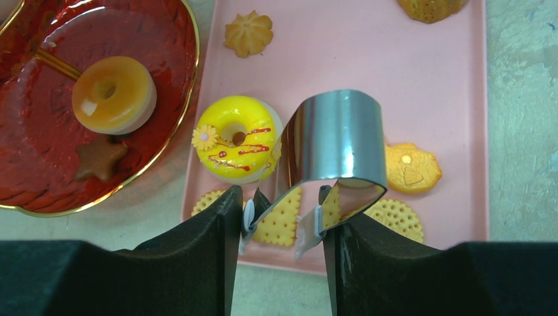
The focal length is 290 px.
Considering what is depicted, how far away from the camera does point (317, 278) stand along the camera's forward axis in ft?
0.691

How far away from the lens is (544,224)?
0.640 ft

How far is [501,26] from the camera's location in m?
0.224

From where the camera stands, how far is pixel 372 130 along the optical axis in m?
0.068

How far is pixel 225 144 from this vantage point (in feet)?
0.690

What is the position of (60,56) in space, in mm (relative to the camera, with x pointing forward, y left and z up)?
(282, 223, 106)

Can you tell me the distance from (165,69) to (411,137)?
8.64 inches

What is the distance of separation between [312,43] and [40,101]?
26.8 cm

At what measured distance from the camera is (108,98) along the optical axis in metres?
0.226

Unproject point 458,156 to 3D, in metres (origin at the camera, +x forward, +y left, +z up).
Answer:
(0.209, -0.128, 0.005)

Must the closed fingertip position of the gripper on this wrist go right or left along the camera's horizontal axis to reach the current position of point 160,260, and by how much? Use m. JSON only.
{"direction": "left", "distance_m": 0.017}

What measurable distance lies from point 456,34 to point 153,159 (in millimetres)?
253

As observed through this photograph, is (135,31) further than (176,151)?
Yes

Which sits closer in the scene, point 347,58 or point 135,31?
point 347,58

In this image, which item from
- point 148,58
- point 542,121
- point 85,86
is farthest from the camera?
point 148,58

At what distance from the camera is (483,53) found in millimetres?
215

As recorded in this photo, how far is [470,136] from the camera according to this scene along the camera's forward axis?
0.690 ft

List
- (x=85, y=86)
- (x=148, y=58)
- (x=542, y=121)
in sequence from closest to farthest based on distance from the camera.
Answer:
1. (x=542, y=121)
2. (x=85, y=86)
3. (x=148, y=58)

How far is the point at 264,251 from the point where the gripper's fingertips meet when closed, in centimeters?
8.7

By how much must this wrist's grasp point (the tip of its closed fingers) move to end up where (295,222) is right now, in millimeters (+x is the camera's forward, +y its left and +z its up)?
(64, -10, -29)

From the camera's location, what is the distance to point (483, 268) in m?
0.032

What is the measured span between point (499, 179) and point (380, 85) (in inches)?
4.36

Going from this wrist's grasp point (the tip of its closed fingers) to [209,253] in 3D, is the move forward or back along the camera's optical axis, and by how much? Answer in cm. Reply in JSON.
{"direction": "back", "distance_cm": 8.1}

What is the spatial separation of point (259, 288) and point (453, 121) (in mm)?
194

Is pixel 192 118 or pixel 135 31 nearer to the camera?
pixel 192 118

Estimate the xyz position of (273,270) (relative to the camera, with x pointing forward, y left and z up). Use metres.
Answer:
(0.217, 0.008, -0.082)

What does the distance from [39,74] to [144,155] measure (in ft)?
0.511
